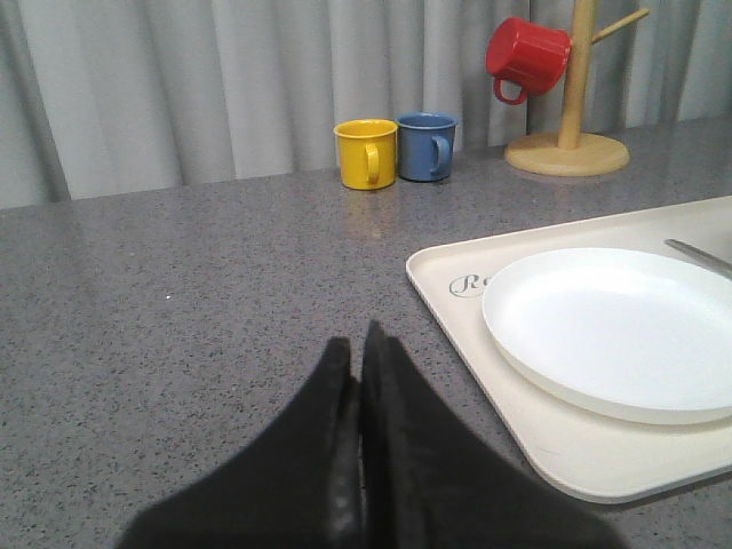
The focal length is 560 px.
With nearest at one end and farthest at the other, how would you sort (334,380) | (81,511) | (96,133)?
1. (334,380)
2. (81,511)
3. (96,133)

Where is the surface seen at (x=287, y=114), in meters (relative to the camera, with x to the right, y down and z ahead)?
(-0.100, -0.169, 0.708)

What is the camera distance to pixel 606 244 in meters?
0.50

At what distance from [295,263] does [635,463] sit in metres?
0.32

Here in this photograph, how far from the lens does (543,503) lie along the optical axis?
63mm

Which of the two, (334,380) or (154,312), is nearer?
(334,380)

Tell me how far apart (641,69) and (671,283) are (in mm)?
496

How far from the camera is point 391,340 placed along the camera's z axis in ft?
0.38

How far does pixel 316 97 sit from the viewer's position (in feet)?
2.34

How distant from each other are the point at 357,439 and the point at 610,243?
0.47m

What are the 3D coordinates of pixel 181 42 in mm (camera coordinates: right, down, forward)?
(-215, -239, 654)

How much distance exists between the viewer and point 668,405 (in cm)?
32.2

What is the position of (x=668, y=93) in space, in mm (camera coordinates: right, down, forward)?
(442, -229, 830)

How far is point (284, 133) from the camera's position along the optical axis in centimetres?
71.3

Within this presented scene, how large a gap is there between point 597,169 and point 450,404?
1.437 ft

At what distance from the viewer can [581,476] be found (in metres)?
0.29

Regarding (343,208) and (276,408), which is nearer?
(276,408)

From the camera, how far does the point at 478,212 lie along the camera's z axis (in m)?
0.59

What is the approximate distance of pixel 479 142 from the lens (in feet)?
2.61

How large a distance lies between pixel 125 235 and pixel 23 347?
0.19m

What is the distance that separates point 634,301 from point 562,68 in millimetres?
324

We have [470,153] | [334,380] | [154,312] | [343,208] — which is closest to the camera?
[334,380]

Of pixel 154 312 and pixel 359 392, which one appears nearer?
pixel 359 392
